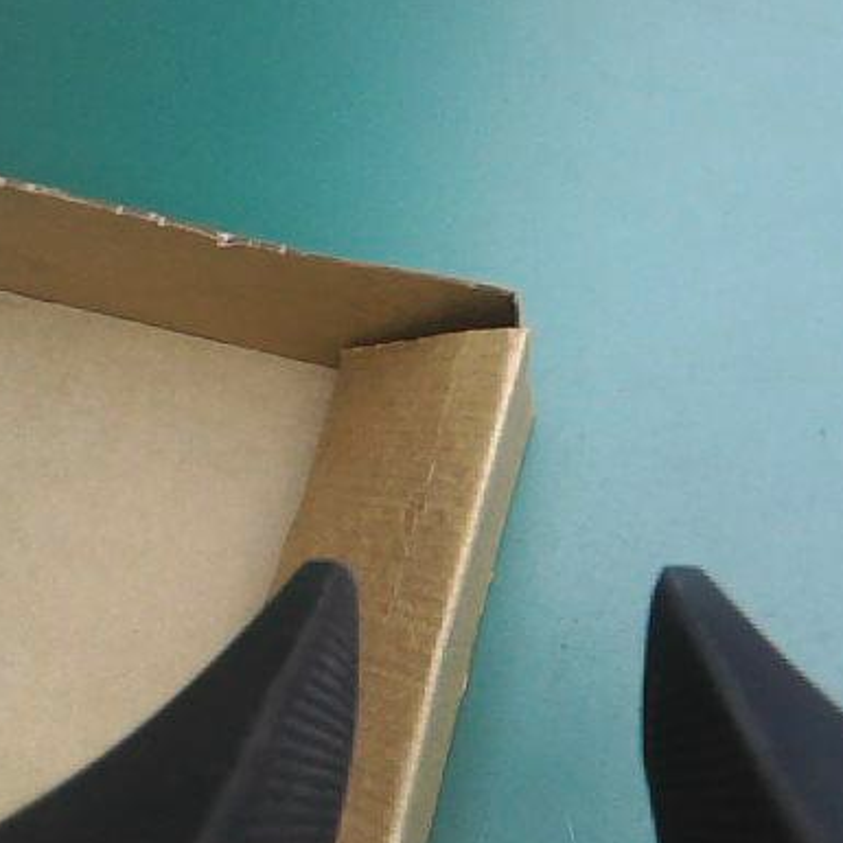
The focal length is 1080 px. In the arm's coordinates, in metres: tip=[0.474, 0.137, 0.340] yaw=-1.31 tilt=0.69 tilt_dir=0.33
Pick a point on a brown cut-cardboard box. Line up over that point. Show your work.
Brown cut-cardboard box: at (84, 419)
Spot straight below the gripper: (527, 694)
Error right in the picture ~ -0.161 m
Error up in the picture ~ 0.092 m
Picture right, in the arm's axes = (cos(yaw), sin(yaw)) = (cos(-1.31), sin(-1.31)) = (0.258, -0.966)
Picture up, in the arm's axes = (-sin(yaw), cos(yaw)) = (0.966, 0.258)
Move = error right * picture right + error up * picture up = -0.161 * (0.258, -0.966) + 0.092 * (0.966, 0.258) = (0.047, 0.179) m
Goal = tip + move = (0.474, 0.137) + (0.047, 0.179) = (0.521, 0.316) m
Length of the move = sqrt(0.047**2 + 0.179**2) = 0.185 m
Lined up to begin with (within 0.02 m)? 0.185 >= 0.02, so no
